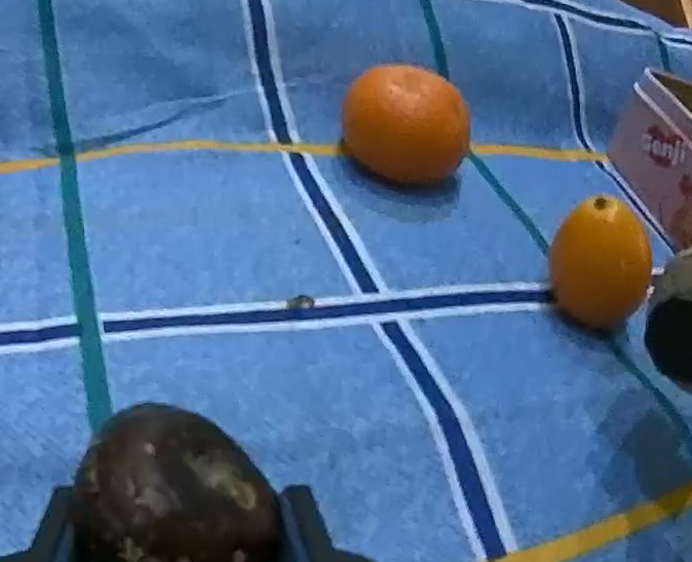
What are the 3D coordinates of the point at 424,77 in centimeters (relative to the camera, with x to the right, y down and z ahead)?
(3.1, -7.3, 21.8)

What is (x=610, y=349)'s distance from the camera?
18.9cm

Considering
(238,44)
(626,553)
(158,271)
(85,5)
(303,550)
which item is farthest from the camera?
(238,44)

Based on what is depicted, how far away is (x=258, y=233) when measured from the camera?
0.19 meters

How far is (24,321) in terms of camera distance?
0.14 metres

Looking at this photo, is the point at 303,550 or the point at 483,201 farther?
the point at 483,201

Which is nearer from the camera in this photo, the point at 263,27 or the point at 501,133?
the point at 263,27

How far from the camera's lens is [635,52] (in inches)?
11.77

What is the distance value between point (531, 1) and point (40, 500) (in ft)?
0.95

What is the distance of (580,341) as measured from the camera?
0.618 ft

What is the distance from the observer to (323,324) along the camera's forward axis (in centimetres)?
16.6

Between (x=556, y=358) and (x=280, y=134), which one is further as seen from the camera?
(x=280, y=134)

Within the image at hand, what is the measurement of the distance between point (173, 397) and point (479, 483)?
2.97 inches

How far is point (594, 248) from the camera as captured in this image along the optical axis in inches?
7.00

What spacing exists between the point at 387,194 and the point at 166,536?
154 mm

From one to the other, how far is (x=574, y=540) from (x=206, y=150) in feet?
0.54

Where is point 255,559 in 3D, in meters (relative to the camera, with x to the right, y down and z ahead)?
(-0.013, 0.046, 0.095)

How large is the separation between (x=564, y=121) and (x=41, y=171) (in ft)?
0.76

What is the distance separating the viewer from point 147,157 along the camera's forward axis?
0.20m

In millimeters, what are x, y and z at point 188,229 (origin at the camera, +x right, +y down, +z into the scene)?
(-46, -15, 181)

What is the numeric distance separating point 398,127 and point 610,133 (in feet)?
0.50

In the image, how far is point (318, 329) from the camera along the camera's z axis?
0.16 metres

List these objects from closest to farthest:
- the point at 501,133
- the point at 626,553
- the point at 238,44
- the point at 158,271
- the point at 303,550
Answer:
the point at 303,550 < the point at 626,553 < the point at 158,271 < the point at 238,44 < the point at 501,133
